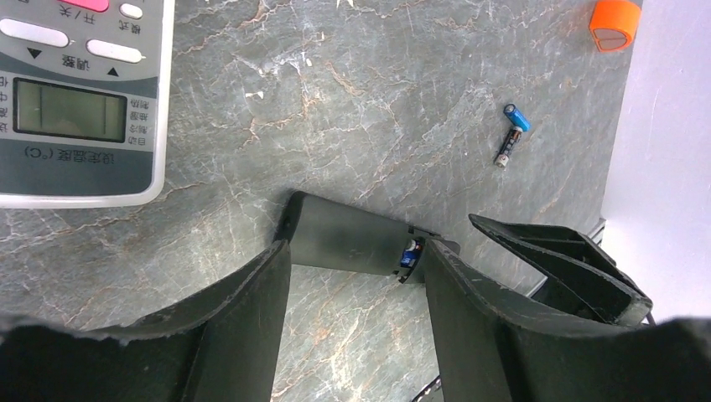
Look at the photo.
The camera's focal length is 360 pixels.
Operator: Camera-to-white remote control at column 84, row 100 range in cm?
Robot: 11.3 centimetres.
Operator: How far are the white remote control at column 84, row 100 and the loose blue-tipped battery at column 511, row 134 from each other in cm?
Robot: 32.2 centimetres.
Operator: Work out which of the spot at column 285, row 260 and the loose blue-tipped battery at column 511, row 134 is closer to the camera.
Robot: The spot at column 285, row 260.
Operator: closer one? the spot at column 668, row 79 / the spot at column 405, row 216
Robot: The spot at column 405, row 216.
Operator: What's the front-to-back distance from the spot at column 287, row 141 to the spot at column 628, row 265, relative to the camera in cm?
Robot: 50.1 centimetres.
Operator: In the actual world, the spot at column 285, row 260 is how far from the spot at column 628, row 265 in cm?
Robot: 77.5 centimetres.
Operator: I'd like the distance from the camera to the spot at column 336, row 196. Give it in cm.
Robot: 21.5 centimetres.
Operator: From the camera's point of view, is the spot at column 189, row 306 more than 3.4 centimetres away?
Robot: Yes.
